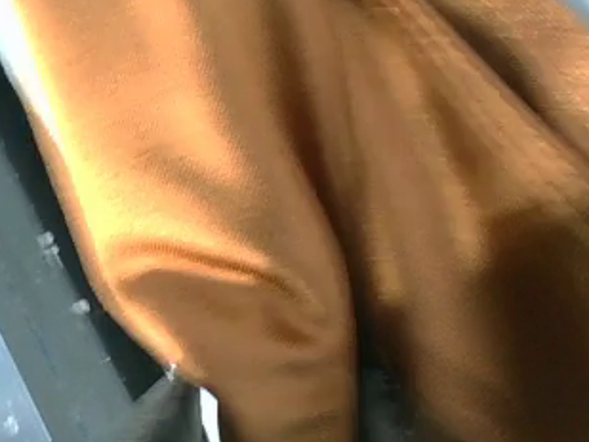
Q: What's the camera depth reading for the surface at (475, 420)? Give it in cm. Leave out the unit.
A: 13.0
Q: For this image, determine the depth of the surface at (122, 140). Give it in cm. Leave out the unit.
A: 13.3
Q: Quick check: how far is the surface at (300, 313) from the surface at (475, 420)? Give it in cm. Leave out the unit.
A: 3.6
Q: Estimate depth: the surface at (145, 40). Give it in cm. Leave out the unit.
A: 13.0
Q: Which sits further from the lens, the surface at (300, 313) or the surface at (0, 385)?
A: surface at (0, 385)
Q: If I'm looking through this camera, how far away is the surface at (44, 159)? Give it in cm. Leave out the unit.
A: 28.7
